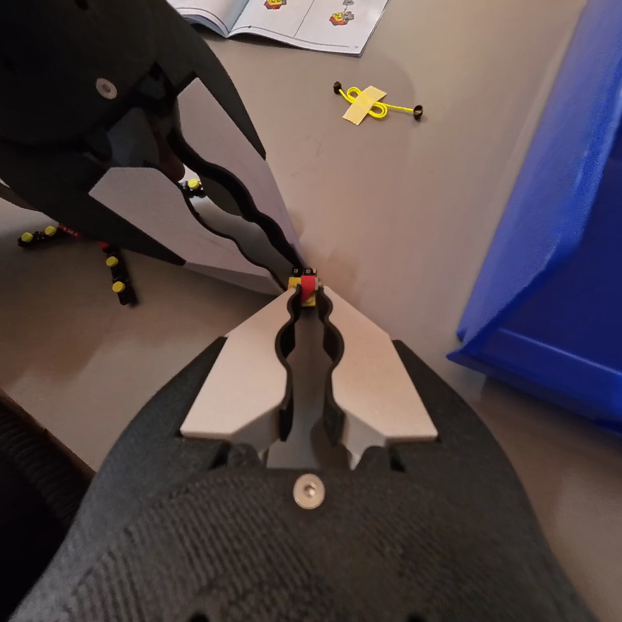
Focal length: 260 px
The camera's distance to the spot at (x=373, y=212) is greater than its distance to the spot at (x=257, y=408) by 11 cm.
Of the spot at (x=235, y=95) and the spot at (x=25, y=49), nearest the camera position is the spot at (x=25, y=49).
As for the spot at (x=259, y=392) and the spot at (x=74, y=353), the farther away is the spot at (x=74, y=353).
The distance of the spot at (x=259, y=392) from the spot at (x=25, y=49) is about 12 cm.
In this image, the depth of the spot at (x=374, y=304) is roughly 16 cm.
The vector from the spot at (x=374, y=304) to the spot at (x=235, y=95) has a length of 13 cm.
